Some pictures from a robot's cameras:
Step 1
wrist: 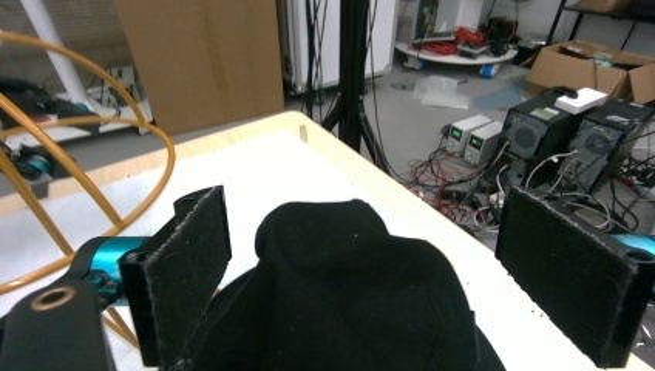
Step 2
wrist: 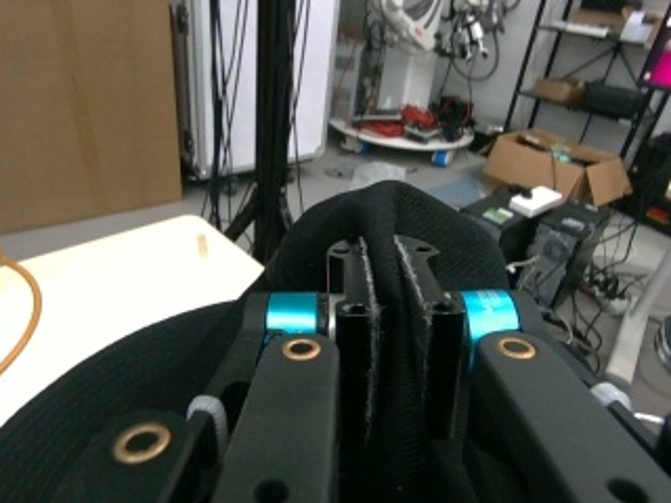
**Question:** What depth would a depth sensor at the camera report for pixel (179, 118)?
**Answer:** Depth: 207.0 centimeters.

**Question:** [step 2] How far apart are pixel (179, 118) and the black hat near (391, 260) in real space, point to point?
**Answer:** Close to 217.4 centimeters.

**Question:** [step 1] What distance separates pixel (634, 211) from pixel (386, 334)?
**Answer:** roughly 165.7 centimeters

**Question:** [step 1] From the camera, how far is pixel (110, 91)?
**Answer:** Close to 200.7 centimeters.

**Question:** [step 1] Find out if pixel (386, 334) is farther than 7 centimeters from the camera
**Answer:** Yes

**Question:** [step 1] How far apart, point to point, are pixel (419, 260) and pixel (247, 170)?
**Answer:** Roughly 35.2 centimeters in a straight line.

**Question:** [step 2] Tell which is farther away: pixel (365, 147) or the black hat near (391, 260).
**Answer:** That would be pixel (365, 147).

